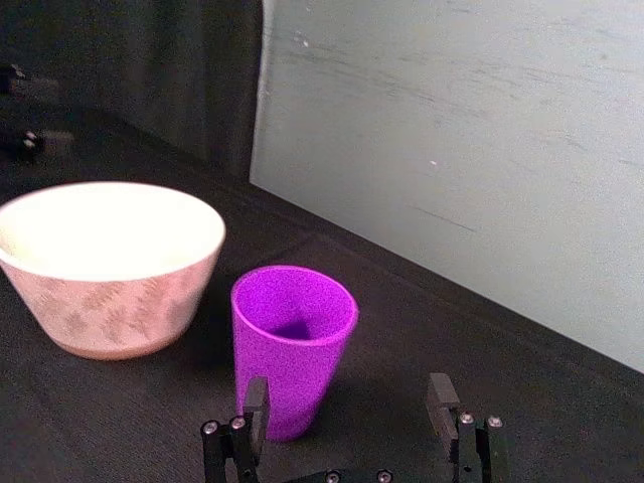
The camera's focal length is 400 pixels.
Input: In this picture, how far from the camera is the spot at pixel (74, 160)? Round it. Write numbers in words.
Output: Fifty-three centimetres
Input: Does the spot at pixel (149, 187) fall at a range of less than 50 centimetres from the camera? (Y/N)
Output: Y
Input: Next: the spot at pixel (577, 202) or the spot at pixel (421, 303), which is closer to the camera?
Output: The spot at pixel (421, 303)
Input: Tell me how far into the scene the spot at pixel (612, 117) sits, measured from the camera. Round it. Write numbers in words.
Output: Fifty-four centimetres
Input: How far does the spot at pixel (517, 87) lie from the point of view of this shot? Round it. Write numbers in words.
Output: Fifty-nine centimetres
Input: Please give distance of the spot at pixel (517, 87) from the spot at pixel (421, 303). Round it. Write numbers in words.
Output: Forty-one centimetres
